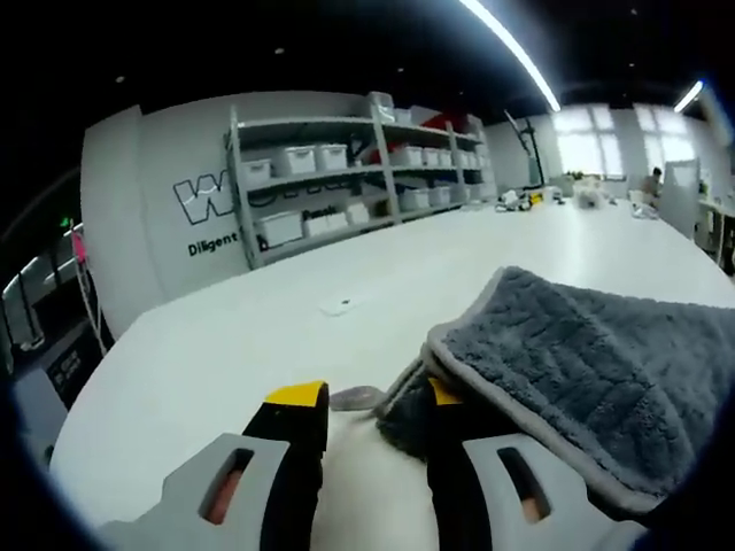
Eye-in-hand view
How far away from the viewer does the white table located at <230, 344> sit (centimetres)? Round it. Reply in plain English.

Depth: 26cm.

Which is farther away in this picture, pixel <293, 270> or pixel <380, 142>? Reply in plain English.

Pixel <380, 142>, by depth.

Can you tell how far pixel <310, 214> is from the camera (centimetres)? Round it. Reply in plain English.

Somewhere near 262cm.

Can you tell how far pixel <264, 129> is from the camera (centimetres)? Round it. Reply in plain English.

Somewhere near 172cm.

